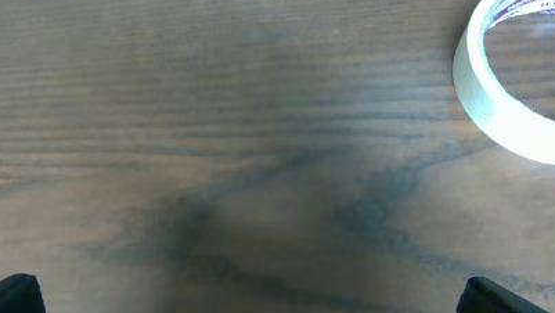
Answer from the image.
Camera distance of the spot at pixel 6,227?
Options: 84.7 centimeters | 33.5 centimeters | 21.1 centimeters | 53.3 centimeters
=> 21.1 centimeters
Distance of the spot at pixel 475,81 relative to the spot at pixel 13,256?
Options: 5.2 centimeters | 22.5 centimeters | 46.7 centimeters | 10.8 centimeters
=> 22.5 centimeters
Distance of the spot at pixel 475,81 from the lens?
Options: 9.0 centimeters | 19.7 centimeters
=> 19.7 centimeters
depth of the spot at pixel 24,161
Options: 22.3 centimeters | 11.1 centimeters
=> 22.3 centimeters
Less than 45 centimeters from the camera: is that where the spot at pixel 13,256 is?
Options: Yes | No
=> Yes
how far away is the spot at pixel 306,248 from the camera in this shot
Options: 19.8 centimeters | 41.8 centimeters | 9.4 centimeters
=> 19.8 centimeters
